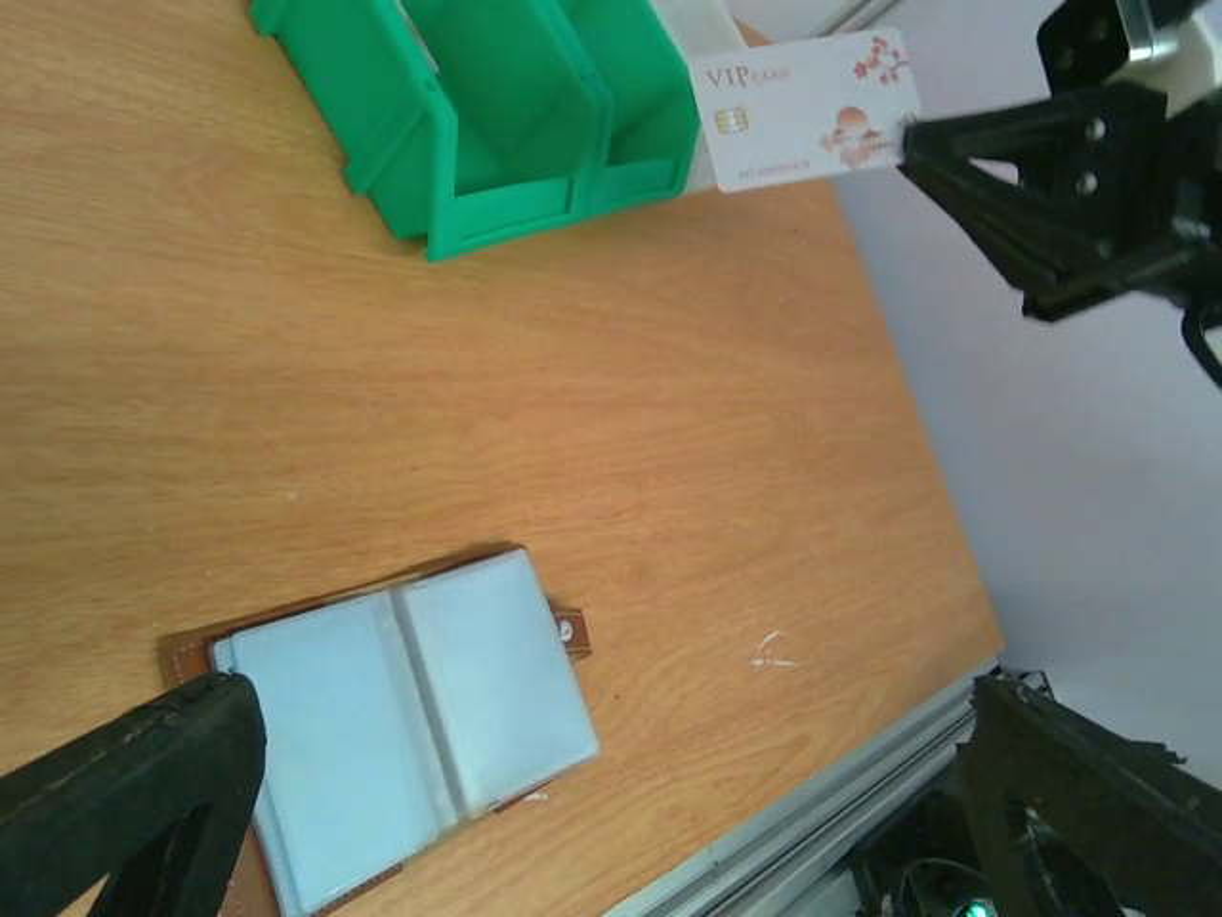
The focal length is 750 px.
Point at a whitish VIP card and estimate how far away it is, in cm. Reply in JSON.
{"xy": [825, 106], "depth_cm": 26.9}
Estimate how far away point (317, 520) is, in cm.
29.9
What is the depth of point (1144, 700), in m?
0.675
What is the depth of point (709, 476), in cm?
48.2
